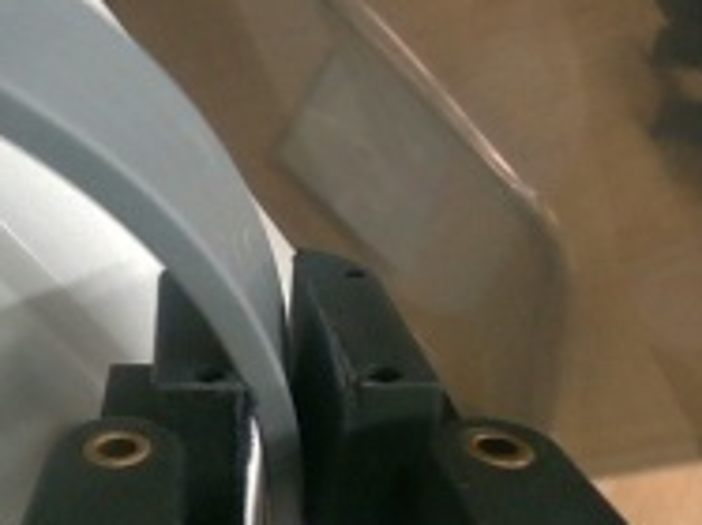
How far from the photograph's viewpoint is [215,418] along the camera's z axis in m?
0.077

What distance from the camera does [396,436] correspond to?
77 millimetres

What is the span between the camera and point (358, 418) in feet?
0.247

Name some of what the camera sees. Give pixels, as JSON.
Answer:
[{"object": "glass container", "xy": [437, 129]}]

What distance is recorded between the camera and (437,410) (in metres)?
0.078

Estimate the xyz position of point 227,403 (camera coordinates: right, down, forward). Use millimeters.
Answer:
(-12, 14, 78)

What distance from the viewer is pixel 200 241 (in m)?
0.072

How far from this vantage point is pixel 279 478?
0.086m

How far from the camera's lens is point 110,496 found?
0.062m

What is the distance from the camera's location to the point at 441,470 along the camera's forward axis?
71mm

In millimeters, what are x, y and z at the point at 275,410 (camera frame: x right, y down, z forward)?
(-8, 15, 82)
